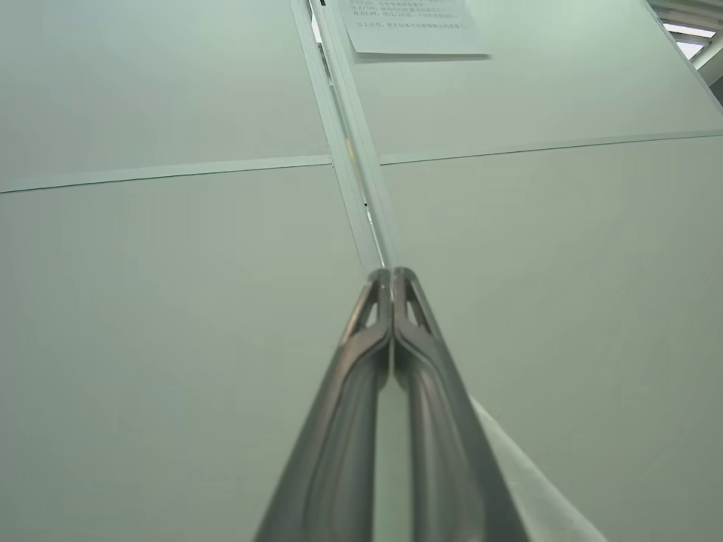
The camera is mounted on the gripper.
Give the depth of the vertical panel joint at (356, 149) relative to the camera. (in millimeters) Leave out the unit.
543
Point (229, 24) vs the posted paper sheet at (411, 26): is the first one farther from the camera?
No
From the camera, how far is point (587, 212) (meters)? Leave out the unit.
0.602
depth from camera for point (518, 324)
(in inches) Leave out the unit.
20.1
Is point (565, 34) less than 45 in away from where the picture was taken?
Yes
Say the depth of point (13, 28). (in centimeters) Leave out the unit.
48.7
